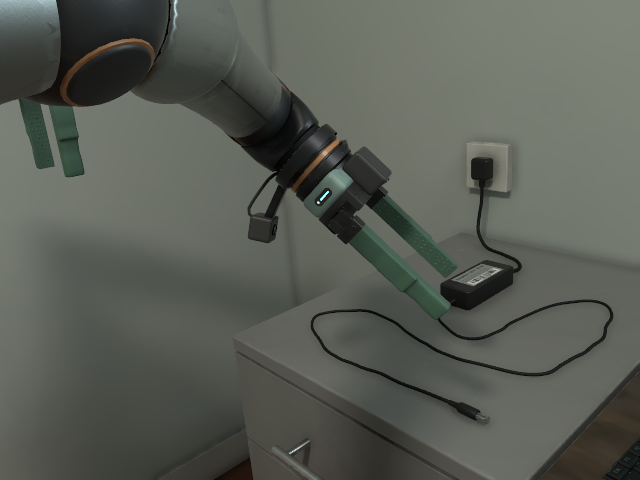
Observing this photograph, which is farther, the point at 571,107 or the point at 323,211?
the point at 571,107

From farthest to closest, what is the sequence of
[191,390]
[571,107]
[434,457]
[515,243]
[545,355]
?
[191,390] > [515,243] > [571,107] > [545,355] > [434,457]

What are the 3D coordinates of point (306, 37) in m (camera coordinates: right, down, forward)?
(-0.031, -0.469, 1.299)

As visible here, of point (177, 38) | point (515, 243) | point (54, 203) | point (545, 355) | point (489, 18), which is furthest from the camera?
point (54, 203)

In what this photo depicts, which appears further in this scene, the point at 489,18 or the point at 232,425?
the point at 232,425

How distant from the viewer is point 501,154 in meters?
0.99

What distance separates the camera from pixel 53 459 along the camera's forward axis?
4.029ft

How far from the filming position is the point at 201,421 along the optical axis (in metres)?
1.48

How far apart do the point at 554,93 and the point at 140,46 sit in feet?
2.76

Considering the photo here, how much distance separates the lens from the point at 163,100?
292mm

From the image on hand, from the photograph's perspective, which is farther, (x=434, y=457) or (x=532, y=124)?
(x=532, y=124)

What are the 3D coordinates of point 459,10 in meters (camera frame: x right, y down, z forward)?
(0.247, -0.407, 0.994)

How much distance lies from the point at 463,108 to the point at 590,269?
1.200ft

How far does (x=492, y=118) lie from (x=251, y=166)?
650 millimetres

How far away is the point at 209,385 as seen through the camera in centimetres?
147.6

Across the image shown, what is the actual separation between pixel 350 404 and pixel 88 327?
815 millimetres

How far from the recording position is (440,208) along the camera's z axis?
3.759 feet

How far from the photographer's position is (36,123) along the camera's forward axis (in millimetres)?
605

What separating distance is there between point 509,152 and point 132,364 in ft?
3.12

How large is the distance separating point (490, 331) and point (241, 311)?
2.904 feet

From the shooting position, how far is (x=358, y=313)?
81.3 cm

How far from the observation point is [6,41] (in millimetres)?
180

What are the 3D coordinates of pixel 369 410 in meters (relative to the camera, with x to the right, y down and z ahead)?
(0.053, 0.181, 0.595)
